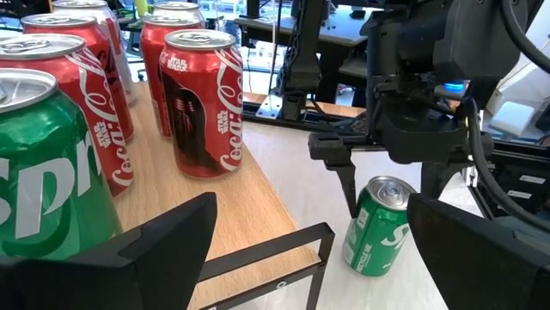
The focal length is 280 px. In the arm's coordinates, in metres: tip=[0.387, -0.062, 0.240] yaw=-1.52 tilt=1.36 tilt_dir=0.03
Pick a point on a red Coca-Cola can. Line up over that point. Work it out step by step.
Red Coca-Cola can: pixel (201, 60)
Going straight down, the gripper lands: below the picture
Error right in the picture ≈ -0.068 m
Error up in the picture ≈ 0.123 m
Picture right, in the arm's axes = (cos(yaw), sin(yaw)) = (cos(-1.52), sin(-1.52)) = (0.051, -0.999)
Picture up, in the arm's axes = (-sin(yaw), cos(yaw)) = (0.999, 0.051)
Move = error right × picture right + error up × picture up = -0.068 × (0.051, -0.999) + 0.123 × (0.999, 0.051) = (0.119, 0.074) m
Goal = tip + move = (0.387, -0.062) + (0.119, 0.074) = (0.506, 0.012) m
Distance to move = √(0.119² + 0.074²) = 0.140 m
Lined up before moving (within 0.02 m)? 0.140 ≥ 0.02, so no
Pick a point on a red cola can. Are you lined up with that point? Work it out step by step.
Red cola can: pixel (56, 54)
Going straight down, the gripper lands: below the picture
Error right in the picture ≈ -0.147 m
Error up in the picture ≈ 0.091 m
Picture right, in the arm's axes = (cos(yaw), sin(yaw)) = (cos(-1.52), sin(-1.52)) = (0.051, -0.999)
Picture up, in the arm's axes = (-sin(yaw), cos(yaw)) = (0.999, 0.051)
Move = error right × picture right + error up × picture up = -0.147 × (0.051, -0.999) + 0.091 × (0.999, 0.051) = (0.083, 0.151) m
Goal = tip + move = (0.387, -0.062) + (0.083, 0.151) = (0.470, 0.089) m
Distance to move = √(0.083² + 0.151²) = 0.172 m
Lined up (within 0.02 m)? 0.172 ≥ 0.02, so no
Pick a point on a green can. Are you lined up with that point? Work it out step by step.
Green can: pixel (379, 228)
Going straight down, the gripper lands: below the picture
Error right in the picture ≈ 0.115 m
Error up in the picture ≈ 0.133 m
Picture right, in the arm's axes = (cos(yaw), sin(yaw)) = (cos(-1.52), sin(-1.52)) = (0.051, -0.999)
Picture up, in the arm's axes = (-sin(yaw), cos(yaw)) = (0.999, 0.051)
Move = error right × picture right + error up × picture up = 0.115 × (0.051, -0.999) + 0.133 × (0.999, 0.051) = (0.139, -0.108) m
Goal = tip + move = (0.387, -0.062) + (0.139, -0.108) = (0.526, -0.170) m
Distance to move = √(0.139² + (-0.108)²) = 0.176 m
Lined up (within 0.02 m)? 0.176 ≥ 0.02, so no
